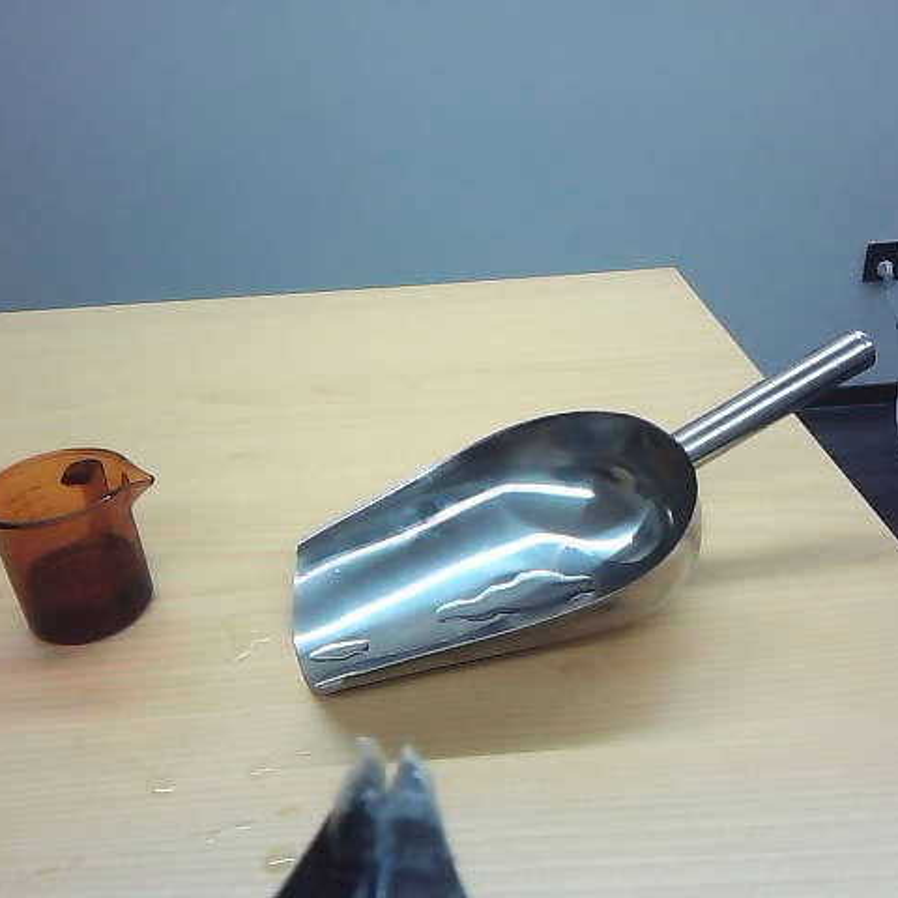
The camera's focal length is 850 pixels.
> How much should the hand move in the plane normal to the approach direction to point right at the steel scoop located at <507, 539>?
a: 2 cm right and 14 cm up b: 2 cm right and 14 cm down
b
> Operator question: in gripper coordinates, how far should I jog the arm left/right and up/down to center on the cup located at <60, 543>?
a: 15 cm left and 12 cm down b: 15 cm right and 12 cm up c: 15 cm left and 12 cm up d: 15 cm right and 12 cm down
a
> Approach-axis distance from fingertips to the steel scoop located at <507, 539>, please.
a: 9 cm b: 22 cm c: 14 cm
b
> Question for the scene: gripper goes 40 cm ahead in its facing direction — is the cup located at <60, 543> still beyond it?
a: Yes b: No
b
